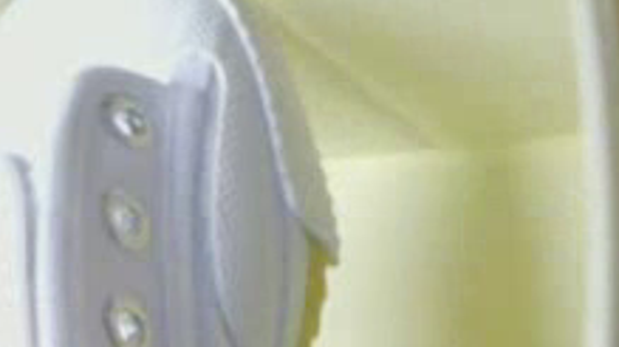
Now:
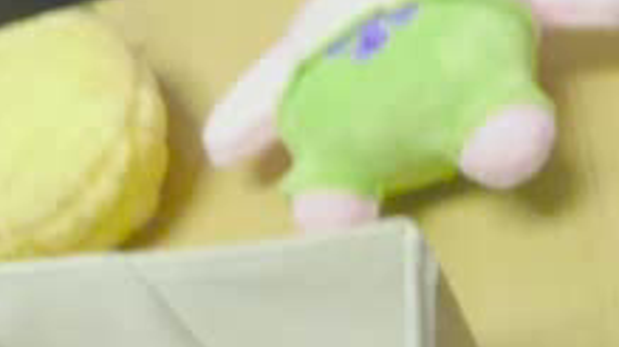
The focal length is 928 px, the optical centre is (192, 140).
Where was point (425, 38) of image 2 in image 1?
out of view
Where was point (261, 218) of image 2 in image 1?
out of view
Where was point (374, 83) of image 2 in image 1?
out of view
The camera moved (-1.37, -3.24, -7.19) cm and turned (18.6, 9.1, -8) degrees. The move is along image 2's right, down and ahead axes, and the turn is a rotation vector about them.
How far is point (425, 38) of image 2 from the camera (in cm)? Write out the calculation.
Match in image 1: out of view, so can't triangulate
Depth by eye ≈ 41.1 cm
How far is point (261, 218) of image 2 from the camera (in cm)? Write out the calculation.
Match in image 1: out of view, so can't triangulate
Depth by eye ≈ 52.0 cm
